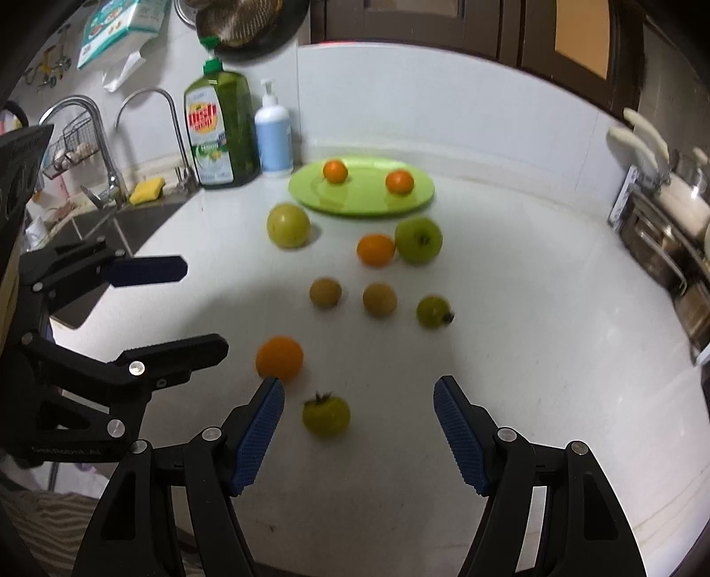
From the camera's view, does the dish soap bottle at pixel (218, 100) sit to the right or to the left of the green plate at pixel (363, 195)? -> left
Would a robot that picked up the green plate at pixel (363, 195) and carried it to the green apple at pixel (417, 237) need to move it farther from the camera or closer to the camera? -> closer
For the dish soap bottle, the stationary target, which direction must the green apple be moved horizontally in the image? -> left
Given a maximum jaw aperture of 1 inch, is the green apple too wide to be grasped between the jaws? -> Yep.
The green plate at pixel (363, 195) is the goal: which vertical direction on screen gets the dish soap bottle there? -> down
